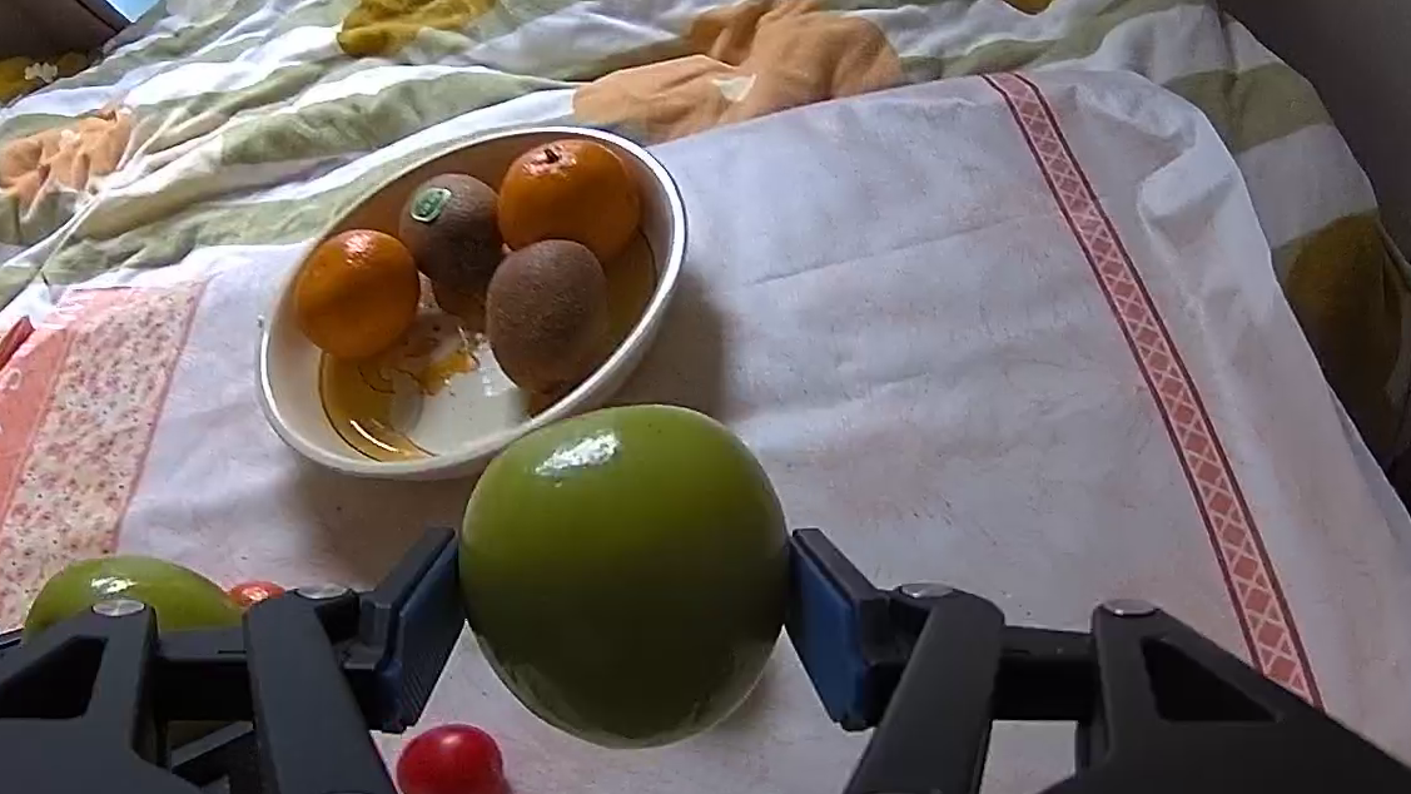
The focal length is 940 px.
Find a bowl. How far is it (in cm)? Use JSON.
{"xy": [431, 407], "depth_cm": 38.9}
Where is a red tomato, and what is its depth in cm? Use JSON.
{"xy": [446, 763], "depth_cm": 26.2}
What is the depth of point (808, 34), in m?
0.77
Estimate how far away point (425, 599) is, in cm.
11.7
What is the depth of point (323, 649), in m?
0.09
